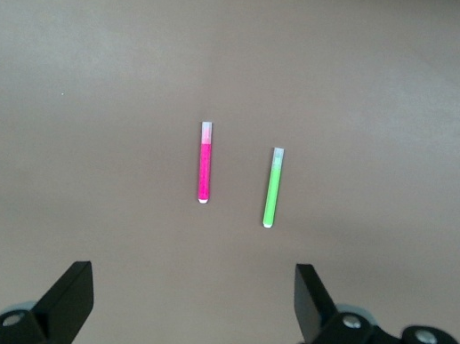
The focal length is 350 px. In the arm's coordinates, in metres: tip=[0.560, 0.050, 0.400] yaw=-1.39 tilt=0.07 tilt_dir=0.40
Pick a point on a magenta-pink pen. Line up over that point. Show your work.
Magenta-pink pen: pixel (206, 125)
Spot straight below the gripper: (215, 170)
Offset right in the picture ~ -0.012 m
Offset up in the picture ~ 0.074 m
Picture right, in the arm's axes = (cos(yaw), sin(yaw)) = (cos(-1.39), sin(-1.39)) = (0.180, -0.984)
Picture up, in the arm's axes = (-sin(yaw), cos(yaw)) = (0.984, 0.180)
Move = offset right * picture right + offset up * picture up = -0.012 * (0.180, -0.984) + 0.074 * (0.984, 0.180) = (0.071, 0.025) m
New position = tip + move = (0.560, 0.050) + (0.071, 0.025) = (0.631, 0.075) m
Distance to move = sqrt(0.071**2 + 0.025**2) = 0.075 m
Already lined up (within 0.02 m)? 0.075 >= 0.02, so no
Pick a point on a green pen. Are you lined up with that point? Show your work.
Green pen: pixel (278, 152)
Spot straight below the gripper: (215, 170)
Offset right in the picture ~ 0.102 m
Offset up in the picture ~ 0.030 m
Picture right, in the arm's axes = (cos(yaw), sin(yaw)) = (cos(-1.39), sin(-1.39)) = (0.180, -0.984)
Picture up, in the arm's axes = (-sin(yaw), cos(yaw)) = (0.984, 0.180)
Move = offset right * picture right + offset up * picture up = 0.102 * (0.180, -0.984) + 0.030 * (0.984, 0.180) = (0.048, -0.095) m
New position = tip + move = (0.560, 0.050) + (0.048, -0.095) = (0.608, -0.045) m
Distance to move = sqrt(0.048**2 + (-0.095)**2) = 0.106 m
Lined up (within 0.02 m)? 0.106 >= 0.02, so no
